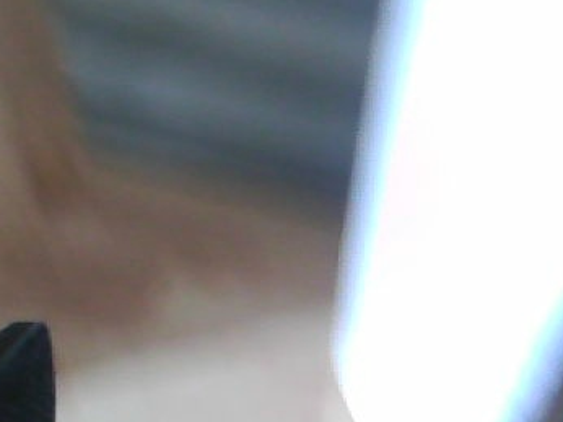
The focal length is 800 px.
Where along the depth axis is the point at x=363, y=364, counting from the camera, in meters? 0.314 m.
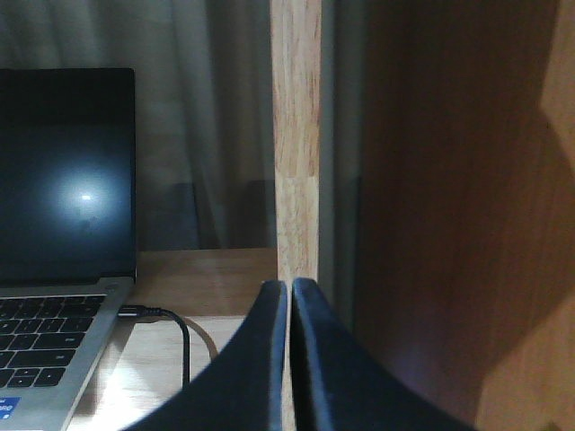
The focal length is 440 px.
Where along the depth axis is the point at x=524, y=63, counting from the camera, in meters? 0.306 m.
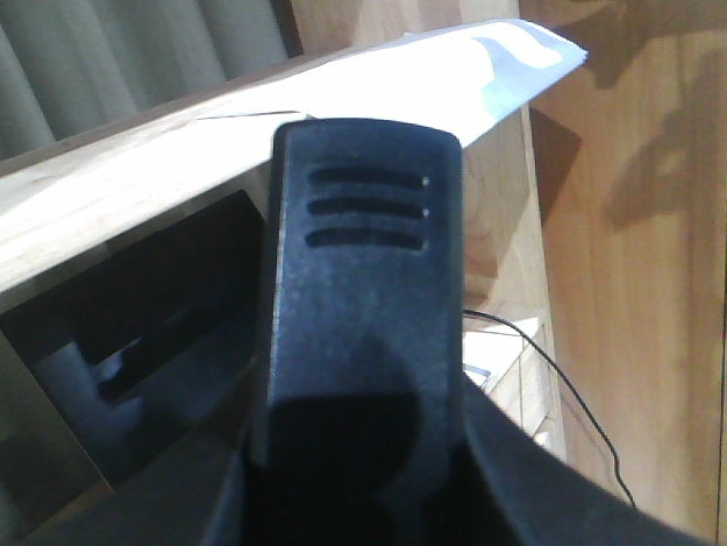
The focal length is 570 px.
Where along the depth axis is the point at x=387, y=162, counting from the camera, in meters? 0.085 m.
